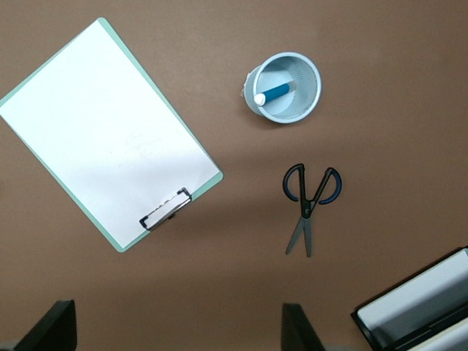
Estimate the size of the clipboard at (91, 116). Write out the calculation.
Actual span ≈ 30.9 cm
Endpoints: (47, 61), (172, 216)
Apparent span = sqrt((172 - 47)^2 + (216 - 61)^2) = 199 px
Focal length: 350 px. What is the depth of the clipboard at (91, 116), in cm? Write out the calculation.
Distance from the camera = focal length * actual span / apparent span = 350 * 30.9 / 199 = 54.3 cm
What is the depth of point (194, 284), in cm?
61.5
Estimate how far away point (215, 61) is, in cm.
53.9
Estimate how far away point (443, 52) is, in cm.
54.4
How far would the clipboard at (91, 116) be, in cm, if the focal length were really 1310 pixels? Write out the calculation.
Distance from the camera = focal length * actual span / apparent span = 1310 * 30.9 / 199 = 203.4 cm
